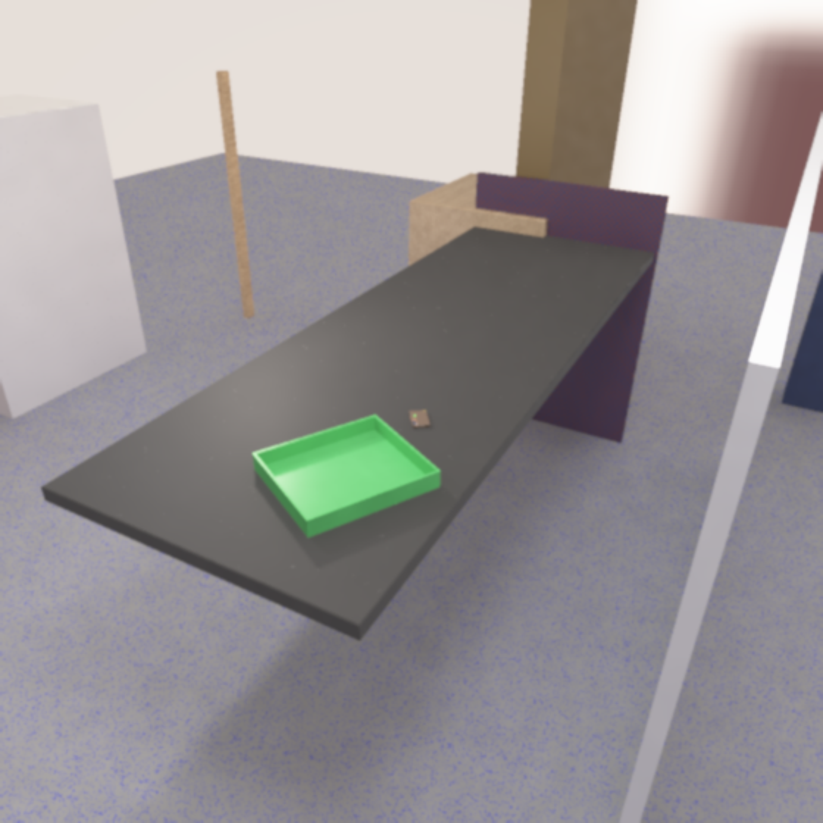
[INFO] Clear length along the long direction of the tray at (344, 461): 8.8 in
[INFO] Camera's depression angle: 31°
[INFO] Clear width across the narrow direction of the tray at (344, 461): 7.6 in
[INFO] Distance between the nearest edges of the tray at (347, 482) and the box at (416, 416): 2.3 in
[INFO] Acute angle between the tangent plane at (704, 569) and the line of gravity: 0°
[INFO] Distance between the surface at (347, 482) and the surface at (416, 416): 9.1 in
